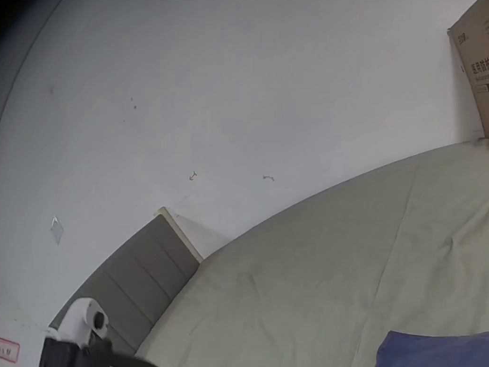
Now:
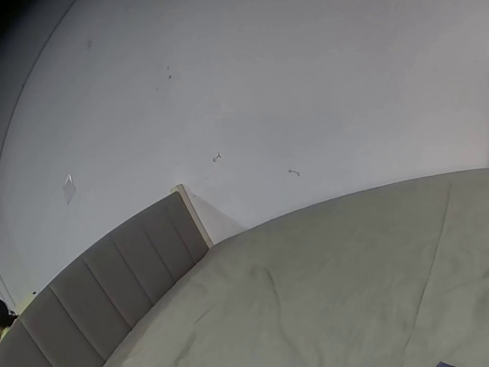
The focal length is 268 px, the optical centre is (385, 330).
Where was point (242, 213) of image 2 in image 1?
[226, 225]
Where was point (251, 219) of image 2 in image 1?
[235, 229]
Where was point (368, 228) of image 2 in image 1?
[339, 220]
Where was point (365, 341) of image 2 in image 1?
[330, 323]
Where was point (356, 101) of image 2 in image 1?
[316, 100]
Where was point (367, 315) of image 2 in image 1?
[334, 300]
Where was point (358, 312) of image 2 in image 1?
[325, 298]
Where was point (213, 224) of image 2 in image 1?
[200, 239]
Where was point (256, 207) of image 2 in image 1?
[238, 217]
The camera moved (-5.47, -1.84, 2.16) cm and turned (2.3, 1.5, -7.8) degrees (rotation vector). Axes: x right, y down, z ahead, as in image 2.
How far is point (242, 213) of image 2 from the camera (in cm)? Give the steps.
In image 1: (226, 225)
Lens distortion: too large to triangulate
Depth by eye ~ 108.7 cm
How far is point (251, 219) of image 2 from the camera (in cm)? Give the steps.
In image 1: (235, 229)
Lens distortion: too large to triangulate
Depth by eye ~ 110.8 cm
